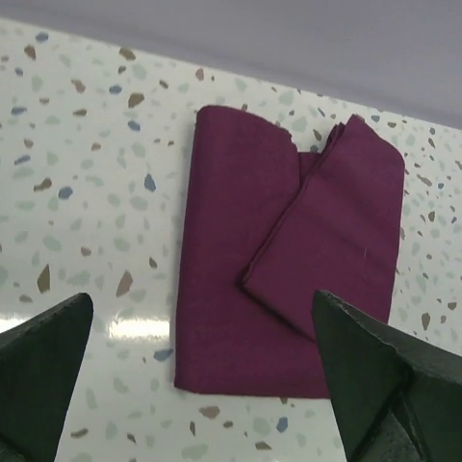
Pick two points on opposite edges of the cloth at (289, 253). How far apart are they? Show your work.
Actual span ≈ 28.6 cm
Edges: (278, 396), (297, 153)
Span in pixels = √((297 − 278)² + (396 − 153)²) = 244 px
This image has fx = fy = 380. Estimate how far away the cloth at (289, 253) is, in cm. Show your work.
Distance from the camera = focal length × actual span ÷ span in pixels = 380 × 28.6 ÷ 244 = 44.5 cm
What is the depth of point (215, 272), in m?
0.385
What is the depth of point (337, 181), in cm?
46.0
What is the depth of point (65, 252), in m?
0.365
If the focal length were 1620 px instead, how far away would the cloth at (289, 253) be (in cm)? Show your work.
Distance from the camera = focal length × actual span ÷ span in pixels = 1620 × 28.6 ÷ 244 = 189.9 cm
